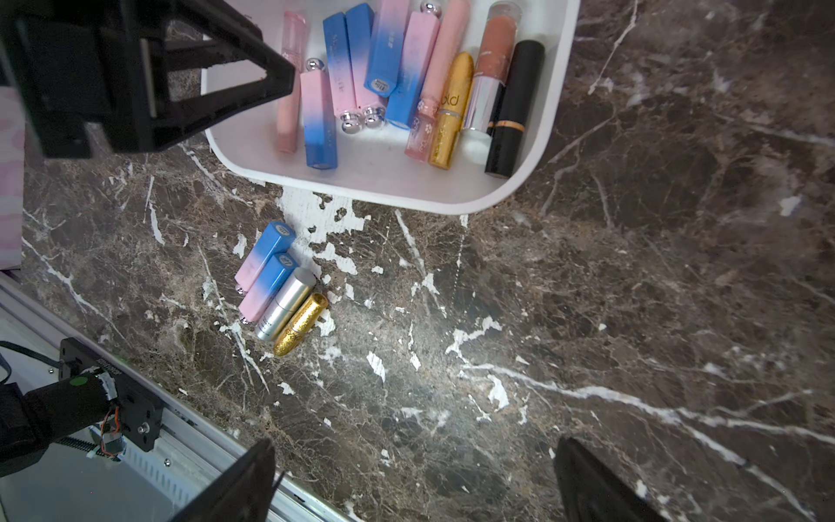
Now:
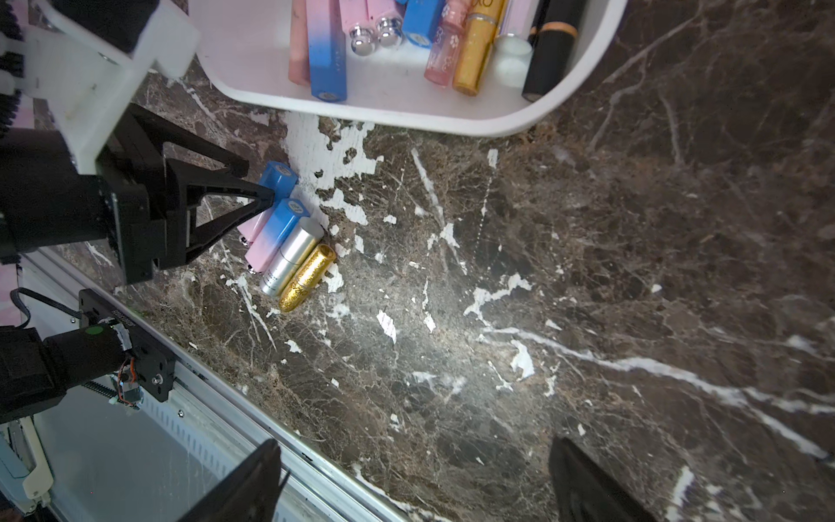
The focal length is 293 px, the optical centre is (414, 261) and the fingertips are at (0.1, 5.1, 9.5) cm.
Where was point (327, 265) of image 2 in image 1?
[320, 312]
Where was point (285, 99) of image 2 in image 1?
[287, 179]
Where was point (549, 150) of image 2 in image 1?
[509, 214]
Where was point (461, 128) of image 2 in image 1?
[440, 208]
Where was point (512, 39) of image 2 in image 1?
[474, 131]
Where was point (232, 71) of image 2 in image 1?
[237, 150]
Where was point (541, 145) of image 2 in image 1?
[503, 209]
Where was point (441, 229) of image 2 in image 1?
[422, 279]
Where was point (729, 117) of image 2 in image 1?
[643, 192]
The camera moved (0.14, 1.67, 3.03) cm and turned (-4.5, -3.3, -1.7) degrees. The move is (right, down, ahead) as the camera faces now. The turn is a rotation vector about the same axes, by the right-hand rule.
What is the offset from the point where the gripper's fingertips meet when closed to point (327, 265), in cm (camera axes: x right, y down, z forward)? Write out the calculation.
Same point in image 1: (320, 312)
Lens distortion: small, but non-square pixels can throw off triangulation
Depth: about 24.7 cm
Right of the camera = (x - centre x) * depth / focal length = (327 - 414) * 24.7 / 293 = -7.3 cm
Down from the camera = (y - centre y) * depth / focal length = (265 - 261) * 24.7 / 293 = 0.3 cm
From the fingertips = (right, down, depth) - fingertips = (-7.3, 0.3, 24.7) - (0.1, 5.1, 9.5) = (-7.4, -4.8, 15.2) cm
Between the fingers? no
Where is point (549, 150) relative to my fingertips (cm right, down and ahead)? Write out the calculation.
Same point in image 1: (509, 214)
Lens distortion: small, but non-square pixels can throw off triangulation
Depth: about 18.1 cm
Right of the camera: about 8.3 cm
Down from the camera: about -6.4 cm
From the fingertips = (right, down, depth) - fingertips = (8.3, -6.4, 18.1) - (0.1, 5.1, 9.5) = (8.2, -11.5, 8.6) cm
Between the fingers? no
